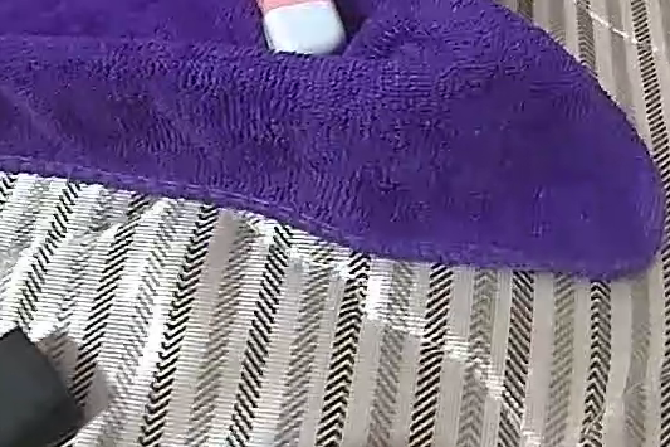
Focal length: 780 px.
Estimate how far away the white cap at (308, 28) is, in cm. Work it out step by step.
True size ≈ 1.6 cm
Opposite edges: (266, 34), (342, 24)
Size in the image = √((342 - 266)² + (34 - 24)²) = 77 px
Depth = focal length × true size / size in the image = 780 × 1.6 / 77 = 16.2 cm
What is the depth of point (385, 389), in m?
0.13
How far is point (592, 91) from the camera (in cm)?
12.9
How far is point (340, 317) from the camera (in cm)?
14.1
